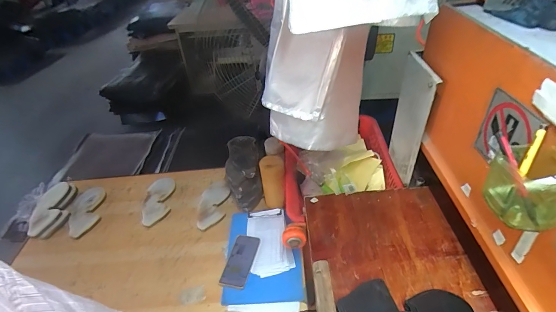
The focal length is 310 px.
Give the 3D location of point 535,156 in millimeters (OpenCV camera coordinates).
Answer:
(352, 1, 428)

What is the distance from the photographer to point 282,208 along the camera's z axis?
1077 mm

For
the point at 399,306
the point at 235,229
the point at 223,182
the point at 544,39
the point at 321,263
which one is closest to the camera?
the point at 544,39

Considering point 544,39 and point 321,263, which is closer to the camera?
point 544,39

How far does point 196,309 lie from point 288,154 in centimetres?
55.2

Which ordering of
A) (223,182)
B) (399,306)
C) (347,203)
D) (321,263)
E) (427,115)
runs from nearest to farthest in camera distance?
(399,306), (321,263), (427,115), (347,203), (223,182)

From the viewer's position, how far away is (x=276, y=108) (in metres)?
0.600

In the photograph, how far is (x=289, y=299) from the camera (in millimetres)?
849

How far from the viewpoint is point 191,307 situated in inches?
34.05

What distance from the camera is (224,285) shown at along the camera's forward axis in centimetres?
89.4

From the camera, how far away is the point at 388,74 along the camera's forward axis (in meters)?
1.335

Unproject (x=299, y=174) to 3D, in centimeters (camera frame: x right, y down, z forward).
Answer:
(7.6, 6.6, 113.6)

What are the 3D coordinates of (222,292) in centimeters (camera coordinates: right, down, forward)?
(-15.6, 38.7, 88.2)

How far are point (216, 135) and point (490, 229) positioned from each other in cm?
200.3

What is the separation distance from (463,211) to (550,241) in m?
0.188

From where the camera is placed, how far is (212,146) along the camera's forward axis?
2405 millimetres

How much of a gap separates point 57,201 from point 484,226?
1.306 m

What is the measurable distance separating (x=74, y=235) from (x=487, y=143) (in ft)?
3.944

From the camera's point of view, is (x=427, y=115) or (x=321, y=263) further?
(x=427, y=115)

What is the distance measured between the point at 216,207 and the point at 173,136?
143.7 cm

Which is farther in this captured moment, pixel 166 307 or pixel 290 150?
pixel 290 150

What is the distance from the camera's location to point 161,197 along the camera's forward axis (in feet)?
3.837

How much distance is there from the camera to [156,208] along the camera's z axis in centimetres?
110.8
